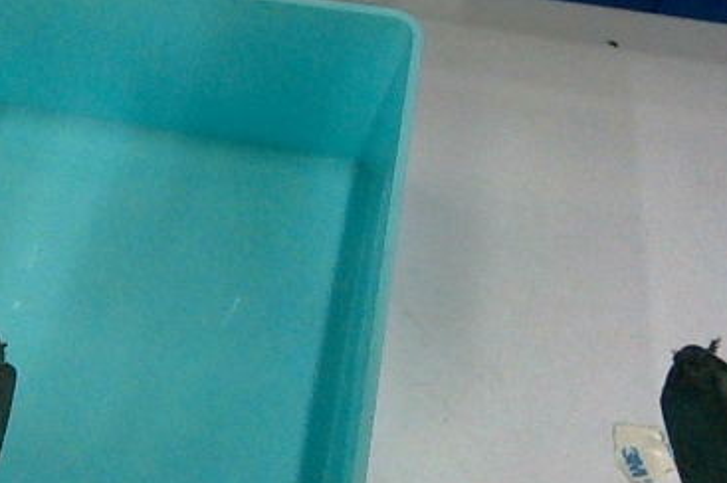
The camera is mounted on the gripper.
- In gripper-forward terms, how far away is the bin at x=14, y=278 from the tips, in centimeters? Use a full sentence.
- The remaining forward travel before the fingers are even with the bin at x=14, y=278 is 21.8 cm.
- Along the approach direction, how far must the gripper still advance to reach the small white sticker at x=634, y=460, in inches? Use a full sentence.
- The gripper's remaining advance to be level with the small white sticker at x=634, y=460 is 5.7 in.
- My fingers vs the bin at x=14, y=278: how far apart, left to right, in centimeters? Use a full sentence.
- The left-right offset of the bin at x=14, y=278 with respect to the end effector is 12.9 cm to the left.
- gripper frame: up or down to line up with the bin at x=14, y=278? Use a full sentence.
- In gripper coordinates, pointing straight at the bin at x=14, y=278 requires the gripper to move down.
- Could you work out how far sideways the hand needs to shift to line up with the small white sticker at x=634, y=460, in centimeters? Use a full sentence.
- The sideways correction needed to align the end effector with the small white sticker at x=634, y=460 is 13.7 cm to the right.
